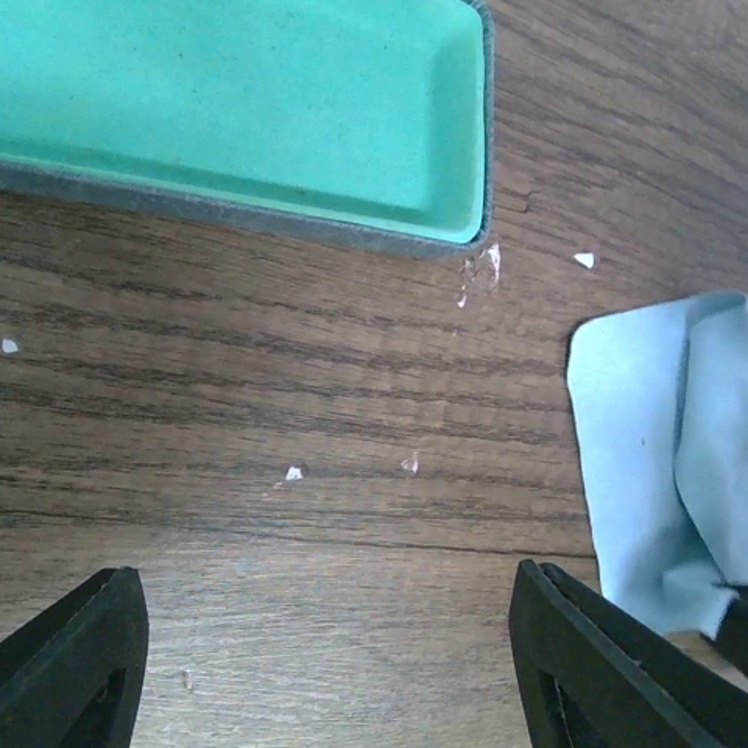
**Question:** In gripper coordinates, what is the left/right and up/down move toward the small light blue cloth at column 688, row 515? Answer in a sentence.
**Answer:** Move the gripper 12.4 centimeters to the right and 5.9 centimeters down.

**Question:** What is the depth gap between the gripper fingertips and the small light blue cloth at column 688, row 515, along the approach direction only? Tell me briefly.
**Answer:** Looks like 9.8 centimeters.

